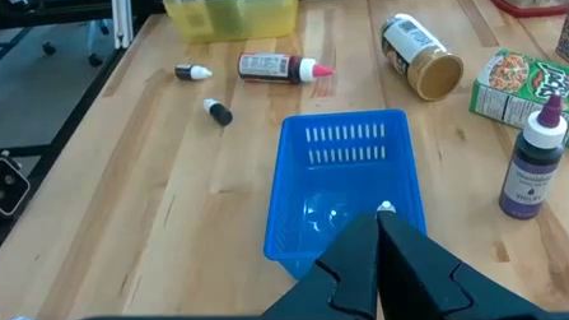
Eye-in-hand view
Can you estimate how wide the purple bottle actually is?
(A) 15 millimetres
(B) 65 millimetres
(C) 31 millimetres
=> (C) 31 millimetres
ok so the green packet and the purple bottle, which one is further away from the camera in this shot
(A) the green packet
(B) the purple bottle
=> (A) the green packet
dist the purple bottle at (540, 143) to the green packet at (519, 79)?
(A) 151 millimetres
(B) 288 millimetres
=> (A) 151 millimetres
